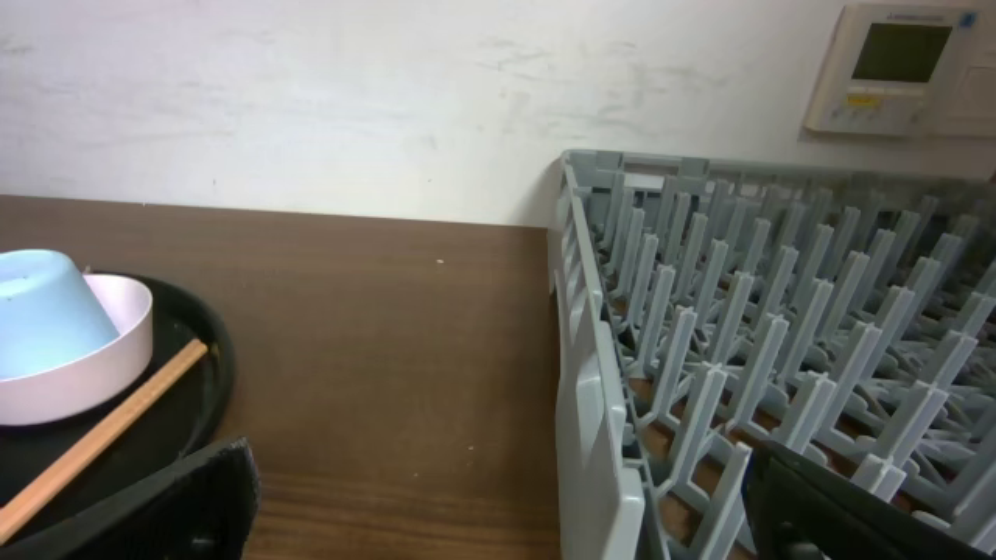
- the light-blue cup offset from fingertips along pointing direction: 7.5 inches
- the bowl near (47, 395) offset from fingertips along pointing direction: 6.6 inches
